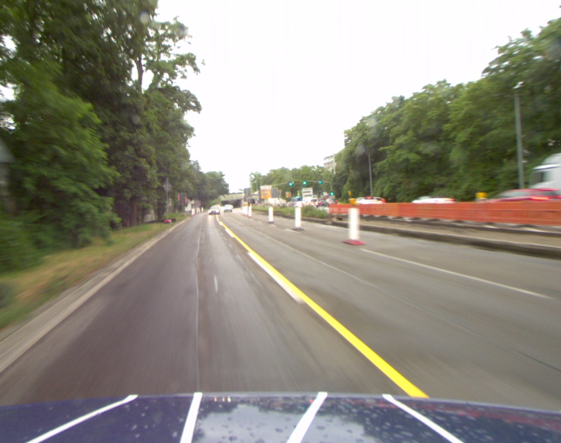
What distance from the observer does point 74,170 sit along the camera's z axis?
11694 mm

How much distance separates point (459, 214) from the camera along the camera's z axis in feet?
72.9

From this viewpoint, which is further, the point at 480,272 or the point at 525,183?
the point at 525,183

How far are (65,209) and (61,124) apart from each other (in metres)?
3.29

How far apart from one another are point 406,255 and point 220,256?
5344 millimetres

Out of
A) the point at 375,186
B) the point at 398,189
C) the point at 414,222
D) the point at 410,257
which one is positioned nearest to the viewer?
the point at 410,257

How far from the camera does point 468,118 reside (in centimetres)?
4358

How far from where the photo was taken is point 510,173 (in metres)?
39.2

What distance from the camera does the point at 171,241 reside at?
1696 centimetres

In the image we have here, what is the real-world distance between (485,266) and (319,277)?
3.94 m

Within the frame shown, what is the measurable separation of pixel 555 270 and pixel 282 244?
7.89 metres

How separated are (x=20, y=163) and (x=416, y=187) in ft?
175

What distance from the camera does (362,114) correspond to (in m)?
68.3

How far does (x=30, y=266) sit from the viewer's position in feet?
26.6

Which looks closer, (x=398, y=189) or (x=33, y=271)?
(x=33, y=271)

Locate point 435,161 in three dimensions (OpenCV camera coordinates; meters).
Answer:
(18.82, -7.87, 53.20)

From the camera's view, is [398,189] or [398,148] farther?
[398,189]

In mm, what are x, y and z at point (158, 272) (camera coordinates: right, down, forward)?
(-3196, 1305, 9003)

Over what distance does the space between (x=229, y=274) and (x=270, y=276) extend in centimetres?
99

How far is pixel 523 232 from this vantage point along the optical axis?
16757 millimetres

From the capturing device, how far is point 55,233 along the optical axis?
1163 cm

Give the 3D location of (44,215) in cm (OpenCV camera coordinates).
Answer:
(-887, -21, 1222)

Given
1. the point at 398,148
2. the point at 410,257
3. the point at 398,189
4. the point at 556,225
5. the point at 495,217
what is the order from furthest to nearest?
1. the point at 398,189
2. the point at 398,148
3. the point at 495,217
4. the point at 556,225
5. the point at 410,257
